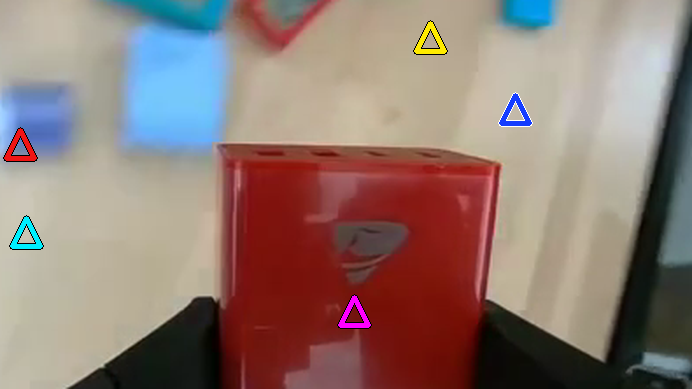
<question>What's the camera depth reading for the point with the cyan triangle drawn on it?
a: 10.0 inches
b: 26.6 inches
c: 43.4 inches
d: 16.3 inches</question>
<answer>a: 10.0 inches</answer>
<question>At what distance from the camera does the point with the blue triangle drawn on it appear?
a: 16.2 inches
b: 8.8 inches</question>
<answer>a: 16.2 inches</answer>
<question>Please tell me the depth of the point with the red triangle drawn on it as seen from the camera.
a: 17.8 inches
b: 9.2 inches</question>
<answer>b: 9.2 inches</answer>
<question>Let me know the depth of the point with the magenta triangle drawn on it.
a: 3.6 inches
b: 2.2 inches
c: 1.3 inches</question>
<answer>a: 3.6 inches</answer>
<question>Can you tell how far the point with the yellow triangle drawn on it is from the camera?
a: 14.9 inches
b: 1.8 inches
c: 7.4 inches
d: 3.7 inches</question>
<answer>a: 14.9 inches</answer>
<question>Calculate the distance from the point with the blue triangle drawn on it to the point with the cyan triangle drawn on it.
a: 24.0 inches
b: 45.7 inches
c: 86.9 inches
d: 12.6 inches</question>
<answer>d: 12.6 inches</answer>
